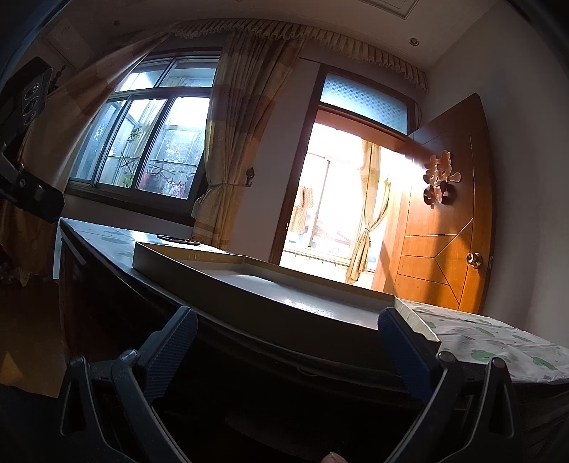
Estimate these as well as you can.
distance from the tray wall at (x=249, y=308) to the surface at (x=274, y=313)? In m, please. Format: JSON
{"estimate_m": 0.018}
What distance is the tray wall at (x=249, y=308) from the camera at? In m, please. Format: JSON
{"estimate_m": 0.135}
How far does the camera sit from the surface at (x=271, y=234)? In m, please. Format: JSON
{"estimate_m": 1.245}
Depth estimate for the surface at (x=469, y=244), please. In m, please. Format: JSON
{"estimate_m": 0.685}
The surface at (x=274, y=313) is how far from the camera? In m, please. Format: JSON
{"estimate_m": 0.129}
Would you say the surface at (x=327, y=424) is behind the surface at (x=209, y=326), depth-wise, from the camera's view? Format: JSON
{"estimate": false}
